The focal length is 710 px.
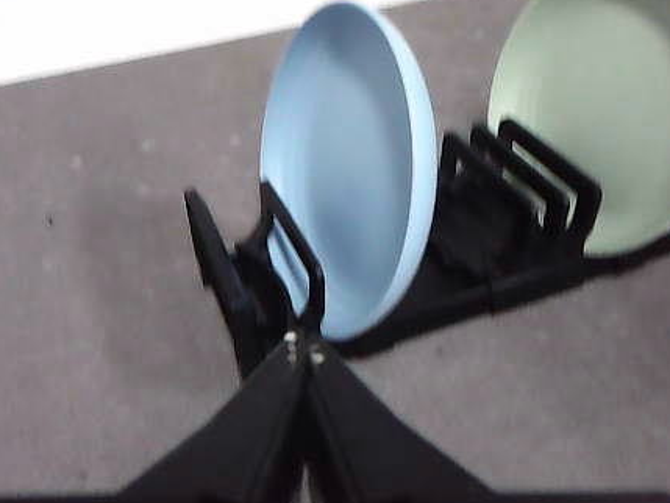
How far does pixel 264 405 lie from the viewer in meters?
0.102

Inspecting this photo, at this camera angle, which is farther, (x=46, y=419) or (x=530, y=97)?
(x=530, y=97)

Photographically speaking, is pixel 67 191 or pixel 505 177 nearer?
pixel 505 177

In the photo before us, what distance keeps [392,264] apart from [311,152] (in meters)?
0.125

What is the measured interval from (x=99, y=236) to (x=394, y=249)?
0.868 ft

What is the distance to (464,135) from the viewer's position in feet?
2.089

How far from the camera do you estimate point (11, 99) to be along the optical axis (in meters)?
0.711

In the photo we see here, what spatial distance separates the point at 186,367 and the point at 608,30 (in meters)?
0.363

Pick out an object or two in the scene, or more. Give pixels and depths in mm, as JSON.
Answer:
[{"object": "blue plate", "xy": [353, 188], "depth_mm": 434}]

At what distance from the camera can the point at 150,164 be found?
2.011 feet

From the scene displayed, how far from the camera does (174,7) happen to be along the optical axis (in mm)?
761

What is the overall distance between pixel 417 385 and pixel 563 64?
0.858 ft

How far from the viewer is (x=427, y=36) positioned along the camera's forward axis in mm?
783

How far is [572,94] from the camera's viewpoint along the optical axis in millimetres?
515

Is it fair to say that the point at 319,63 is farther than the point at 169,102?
No

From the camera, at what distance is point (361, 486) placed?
8.1 cm

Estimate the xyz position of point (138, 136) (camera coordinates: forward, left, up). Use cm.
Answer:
(64.9, 18.3, 10.7)

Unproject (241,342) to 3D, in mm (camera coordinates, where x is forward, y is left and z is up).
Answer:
(396, 52, -51)
